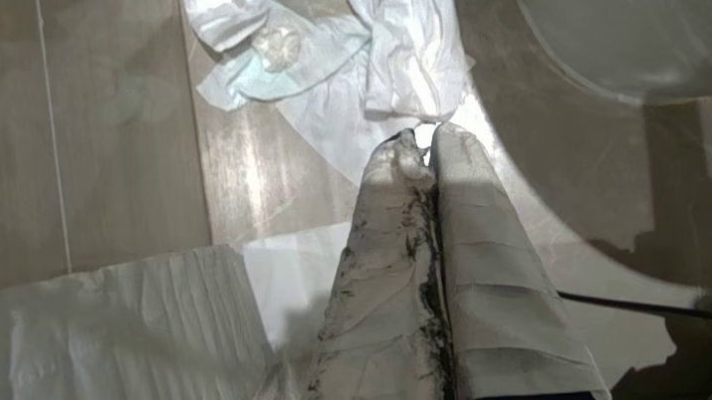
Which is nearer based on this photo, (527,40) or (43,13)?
(43,13)

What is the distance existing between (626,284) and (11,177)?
22.63 inches

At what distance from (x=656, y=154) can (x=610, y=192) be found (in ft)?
0.205

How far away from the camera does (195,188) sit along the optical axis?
671mm

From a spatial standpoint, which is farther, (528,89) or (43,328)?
(528,89)

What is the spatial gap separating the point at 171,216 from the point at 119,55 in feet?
0.512

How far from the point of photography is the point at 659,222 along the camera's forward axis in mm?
667

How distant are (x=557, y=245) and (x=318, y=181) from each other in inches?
10.23

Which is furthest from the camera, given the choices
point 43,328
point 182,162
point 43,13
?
point 182,162

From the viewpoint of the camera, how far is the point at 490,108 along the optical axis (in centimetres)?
68.2

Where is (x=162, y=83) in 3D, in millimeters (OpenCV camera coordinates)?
(-180, -110, 606)

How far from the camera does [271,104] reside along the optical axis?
69.8 cm

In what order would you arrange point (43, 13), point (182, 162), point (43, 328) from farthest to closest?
point (182, 162)
point (43, 13)
point (43, 328)

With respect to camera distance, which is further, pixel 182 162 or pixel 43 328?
pixel 182 162

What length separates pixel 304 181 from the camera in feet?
2.284

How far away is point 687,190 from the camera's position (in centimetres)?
66.6

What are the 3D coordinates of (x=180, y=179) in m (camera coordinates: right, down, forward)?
(-0.169, -0.020, 0.631)

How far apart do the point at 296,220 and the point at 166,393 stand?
426 millimetres

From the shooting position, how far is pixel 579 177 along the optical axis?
2.211 ft

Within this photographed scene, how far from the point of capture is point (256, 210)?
0.698 meters

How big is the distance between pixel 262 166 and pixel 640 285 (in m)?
0.417

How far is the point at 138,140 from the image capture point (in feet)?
1.738

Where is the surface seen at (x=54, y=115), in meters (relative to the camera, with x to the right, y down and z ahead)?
(-0.184, -0.052, 0.397)
